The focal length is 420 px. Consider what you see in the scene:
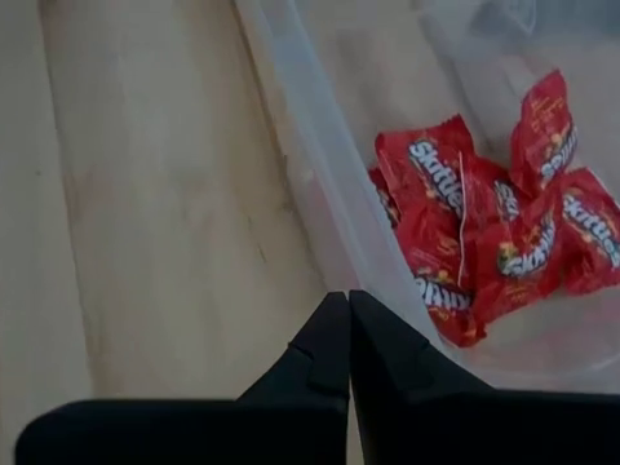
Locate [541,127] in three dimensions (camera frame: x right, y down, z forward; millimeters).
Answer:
(146, -67, 268)

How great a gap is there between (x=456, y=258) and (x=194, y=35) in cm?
23.7

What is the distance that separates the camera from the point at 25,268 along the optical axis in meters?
0.236

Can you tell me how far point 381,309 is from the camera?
9.1cm

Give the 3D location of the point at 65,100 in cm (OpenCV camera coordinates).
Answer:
(-16.2, -8.8, 27.2)

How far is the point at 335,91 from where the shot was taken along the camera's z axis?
0.299 meters

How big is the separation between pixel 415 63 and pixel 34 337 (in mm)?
309

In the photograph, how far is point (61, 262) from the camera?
23.9 centimetres

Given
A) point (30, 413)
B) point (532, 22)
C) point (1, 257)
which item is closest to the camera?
point (30, 413)

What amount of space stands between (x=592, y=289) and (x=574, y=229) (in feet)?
0.129

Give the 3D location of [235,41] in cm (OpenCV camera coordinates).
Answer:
(-5.4, -13.8, 30.3)

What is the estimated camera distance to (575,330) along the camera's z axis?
0.266 metres

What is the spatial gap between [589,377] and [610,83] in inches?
9.03

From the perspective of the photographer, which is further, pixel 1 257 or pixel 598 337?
pixel 598 337

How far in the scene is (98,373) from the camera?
224 mm

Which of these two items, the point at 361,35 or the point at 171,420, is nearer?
the point at 171,420

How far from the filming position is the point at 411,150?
0.881 ft

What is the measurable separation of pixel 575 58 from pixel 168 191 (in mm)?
329

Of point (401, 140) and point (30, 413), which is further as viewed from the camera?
point (401, 140)

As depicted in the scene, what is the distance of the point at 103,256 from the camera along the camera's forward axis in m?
0.244

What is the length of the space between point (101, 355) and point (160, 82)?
18.1 cm

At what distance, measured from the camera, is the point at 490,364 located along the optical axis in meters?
0.252

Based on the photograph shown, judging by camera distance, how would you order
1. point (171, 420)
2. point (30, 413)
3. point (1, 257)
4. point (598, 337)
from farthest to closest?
1. point (598, 337)
2. point (1, 257)
3. point (30, 413)
4. point (171, 420)
